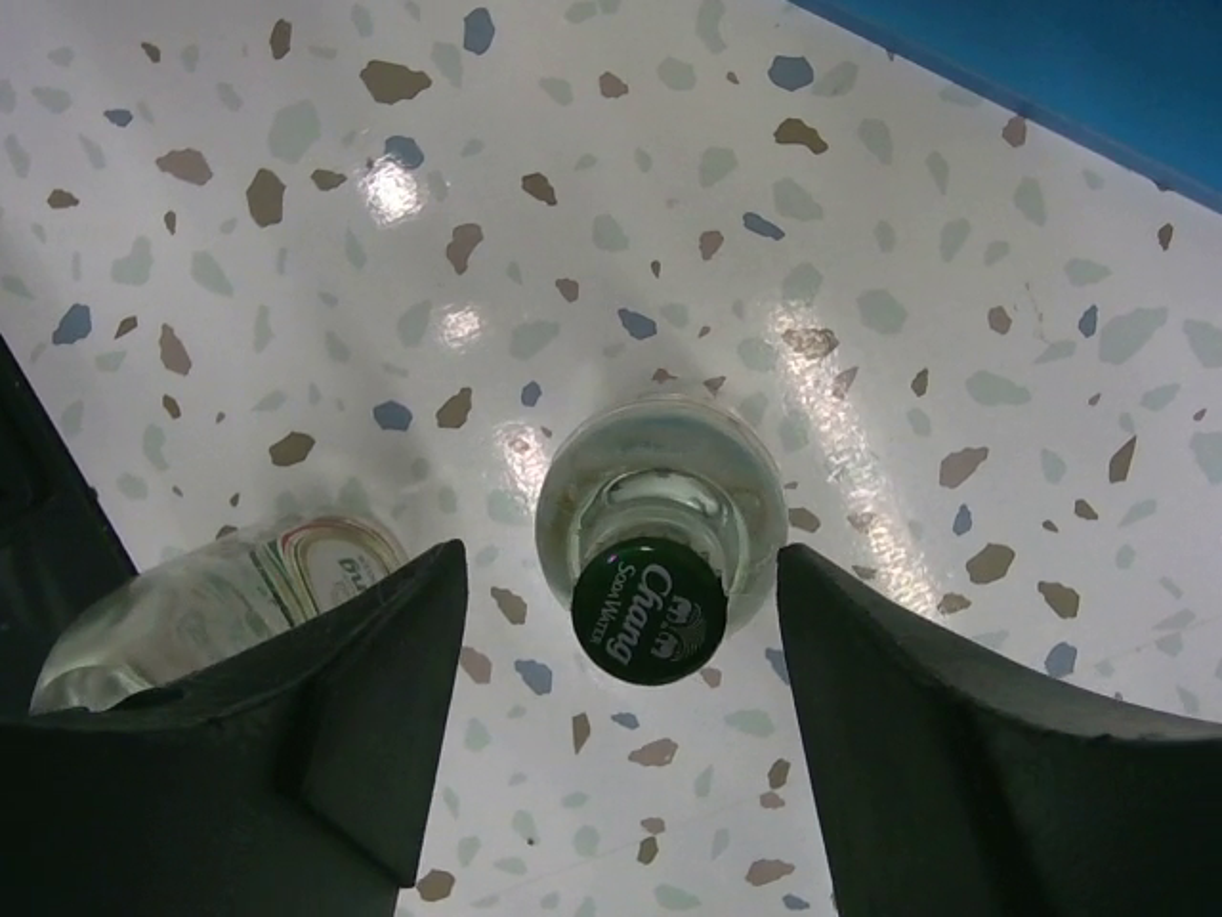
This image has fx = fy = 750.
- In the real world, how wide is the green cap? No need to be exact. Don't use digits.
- Twenty-six millimetres
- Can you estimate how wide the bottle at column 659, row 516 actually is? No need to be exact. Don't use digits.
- Sixty millimetres
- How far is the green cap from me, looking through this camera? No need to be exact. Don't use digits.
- One hundred twenty-six millimetres
